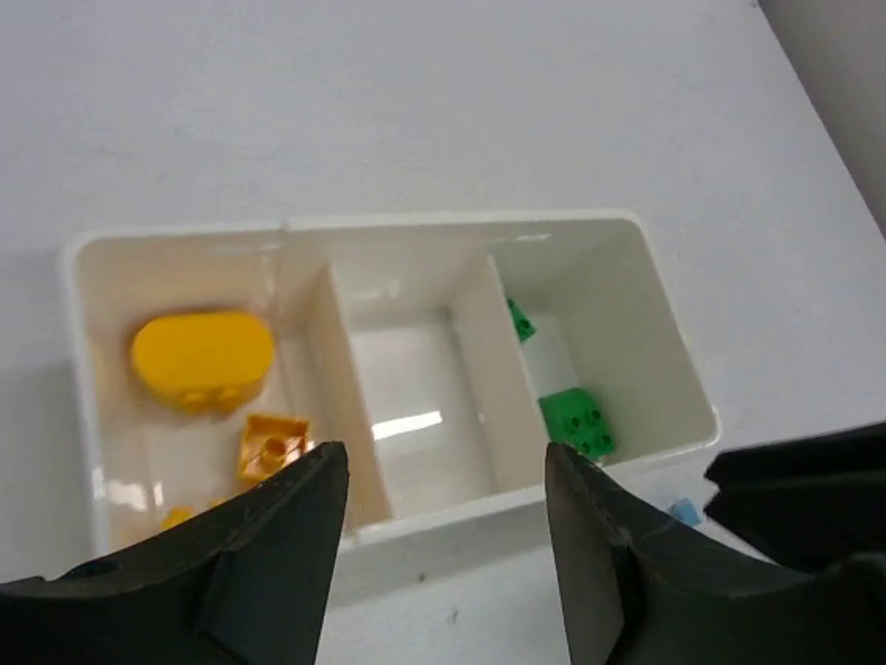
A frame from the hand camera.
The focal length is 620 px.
Q: left or right: which way does the white tray located at [403, 362] go to reach the green brick located at [575, 419]?
A: right
Q: Moving the gripper 2 in ahead, are its fingertips carried past the green brick located at [575, 419]? Write 1 for yes and 0 for no.
A: 0
